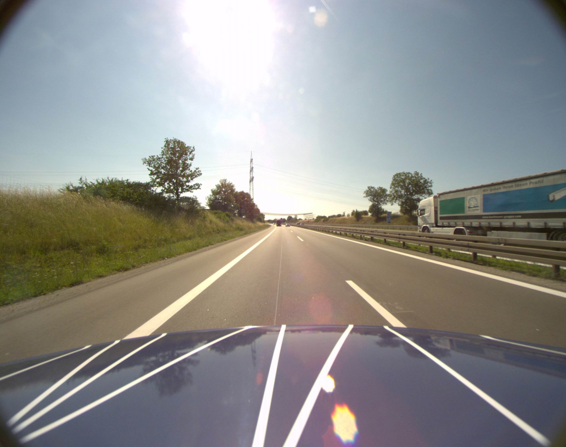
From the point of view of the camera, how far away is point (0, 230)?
696 centimetres

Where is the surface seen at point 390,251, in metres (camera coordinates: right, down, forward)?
(5.51, 1.34, 10.25)

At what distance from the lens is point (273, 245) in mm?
15158

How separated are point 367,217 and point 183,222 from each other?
2085 inches

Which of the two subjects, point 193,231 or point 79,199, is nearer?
point 79,199

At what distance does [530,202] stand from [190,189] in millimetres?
30582

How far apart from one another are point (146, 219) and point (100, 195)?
448 cm

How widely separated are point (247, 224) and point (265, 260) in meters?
43.4

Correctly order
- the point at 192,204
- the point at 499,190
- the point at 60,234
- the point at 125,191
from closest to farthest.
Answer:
the point at 60,234, the point at 499,190, the point at 125,191, the point at 192,204

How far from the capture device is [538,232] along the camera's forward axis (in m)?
11.0

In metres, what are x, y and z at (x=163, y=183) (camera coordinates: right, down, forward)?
(-14.17, -5.01, 23.27)

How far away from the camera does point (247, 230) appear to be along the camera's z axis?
3829cm

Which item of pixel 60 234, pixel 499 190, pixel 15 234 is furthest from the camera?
pixel 499 190

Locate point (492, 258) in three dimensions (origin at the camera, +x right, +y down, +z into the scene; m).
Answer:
(6.12, 0.97, 5.84)

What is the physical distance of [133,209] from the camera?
16827mm

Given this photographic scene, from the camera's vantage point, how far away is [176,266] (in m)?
8.45

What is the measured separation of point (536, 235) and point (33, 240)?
76.1 feet

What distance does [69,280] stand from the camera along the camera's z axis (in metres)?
6.78

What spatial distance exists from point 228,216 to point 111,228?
28959mm

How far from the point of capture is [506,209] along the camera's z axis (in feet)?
39.5

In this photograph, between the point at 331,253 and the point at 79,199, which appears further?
the point at 79,199

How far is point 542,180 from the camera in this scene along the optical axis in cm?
1035

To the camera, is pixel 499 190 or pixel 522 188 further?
pixel 499 190
